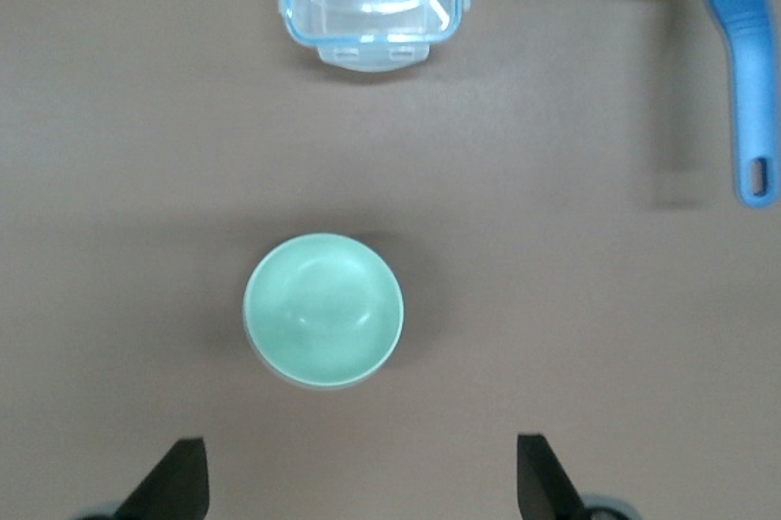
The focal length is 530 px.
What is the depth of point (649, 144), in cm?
45.5
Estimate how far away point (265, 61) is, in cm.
44.4
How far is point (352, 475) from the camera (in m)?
0.52
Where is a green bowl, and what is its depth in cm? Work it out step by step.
Pixel: (322, 302)
Edges: (243, 310), (402, 310)
Size in pixels = 402 - 243 = 159 px
Real size ≈ 13.8 cm
Distance from the camera = focal length × real size / size in pixels = 530 × 13.8 / 159 = 46.0 cm
